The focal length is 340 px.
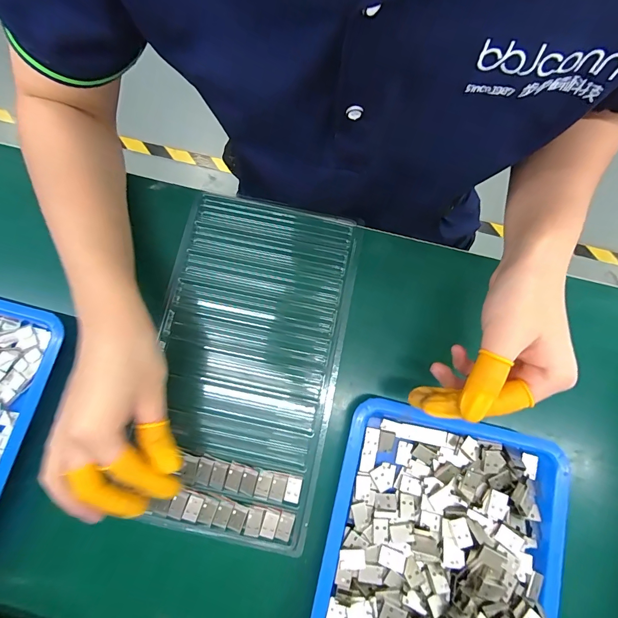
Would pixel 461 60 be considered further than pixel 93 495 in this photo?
No

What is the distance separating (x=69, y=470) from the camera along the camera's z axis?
221mm

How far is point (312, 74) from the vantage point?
19.6cm

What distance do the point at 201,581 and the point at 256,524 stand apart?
0.212 ft

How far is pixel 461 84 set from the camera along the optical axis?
0.191 m

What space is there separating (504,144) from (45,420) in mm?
411

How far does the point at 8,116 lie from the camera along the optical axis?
4.037 ft

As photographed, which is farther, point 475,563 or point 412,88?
point 475,563

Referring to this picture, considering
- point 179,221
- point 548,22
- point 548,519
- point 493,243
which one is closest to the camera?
point 548,22

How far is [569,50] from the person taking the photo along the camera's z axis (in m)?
0.173

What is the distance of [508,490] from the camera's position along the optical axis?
26.4cm

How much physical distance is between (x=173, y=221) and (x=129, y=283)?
0.106m

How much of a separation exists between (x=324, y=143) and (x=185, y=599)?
0.369 meters

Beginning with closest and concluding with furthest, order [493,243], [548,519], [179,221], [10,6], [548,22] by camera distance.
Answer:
[548,22] → [10,6] → [548,519] → [179,221] → [493,243]

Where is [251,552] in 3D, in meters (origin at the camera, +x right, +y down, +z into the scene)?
(-0.048, 0.202, 0.281)

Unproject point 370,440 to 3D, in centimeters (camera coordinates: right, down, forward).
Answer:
(5.2, 11.2, 28.8)

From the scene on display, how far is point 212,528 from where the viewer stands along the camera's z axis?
0.902ft

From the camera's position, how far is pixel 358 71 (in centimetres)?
18.7

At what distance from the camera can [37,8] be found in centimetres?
21.3

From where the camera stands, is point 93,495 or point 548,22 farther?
point 93,495

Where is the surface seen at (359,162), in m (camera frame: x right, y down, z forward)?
(0.039, -0.112, 0.260)

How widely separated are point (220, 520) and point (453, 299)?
0.953ft

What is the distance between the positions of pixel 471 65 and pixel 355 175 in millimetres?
108
